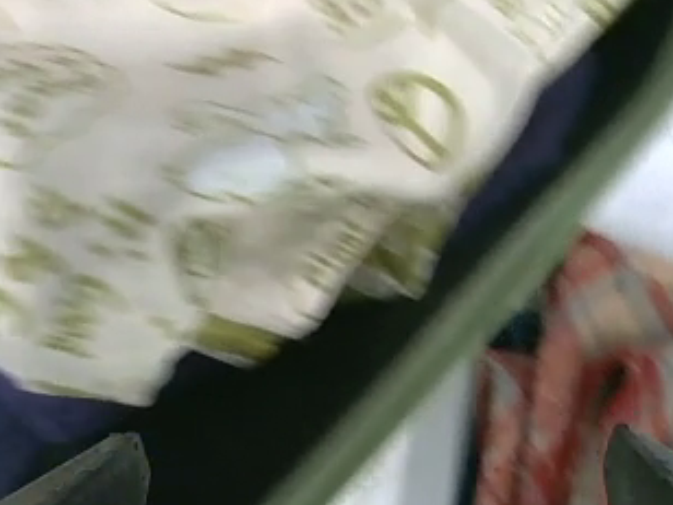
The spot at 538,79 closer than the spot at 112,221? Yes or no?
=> no
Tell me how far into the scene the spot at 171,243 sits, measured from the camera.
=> Roughly 22.2 cm from the viewpoint.
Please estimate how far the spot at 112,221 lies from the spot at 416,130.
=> Roughly 9.4 cm in a straight line.
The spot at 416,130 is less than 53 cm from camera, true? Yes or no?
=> yes
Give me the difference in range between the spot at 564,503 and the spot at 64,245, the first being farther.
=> by 8.7 cm
